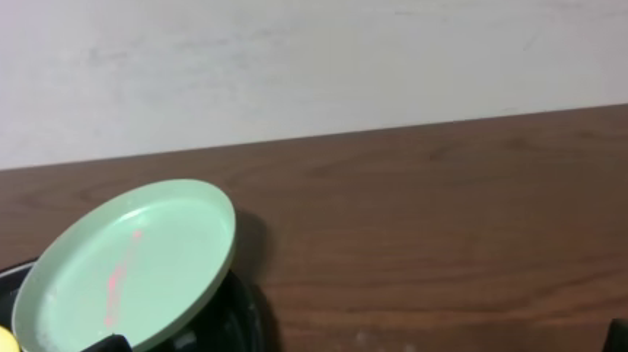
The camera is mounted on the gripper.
Is the surface at column 601, row 104 in front of the surface at column 433, row 220, as seen from the camera?
A. No B. Yes
A. No
Which object has the greater depth, the surface at column 134, row 114 or the surface at column 421, row 45?
A. the surface at column 134, row 114 B. the surface at column 421, row 45
A. the surface at column 134, row 114
Range to the surface at column 12, row 248?
A. 52.7 cm B. 24.1 cm
A. 52.7 cm
the surface at column 580, row 185 further than 29 cm from cam
A. No B. Yes
B. Yes
How far apart, point to point, are the surface at column 134, row 114 and the surface at column 580, row 185?
A. 56.1 cm B. 79.2 cm
A. 56.1 cm
If you measured straight from the surface at column 12, row 248 to the surface at column 601, row 104 with a ruler, what would you get?
A. 69.5 cm B. 136.2 cm
A. 69.5 cm
depth of the surface at column 593, row 19
A. 27.0 cm B. 51.4 cm
B. 51.4 cm
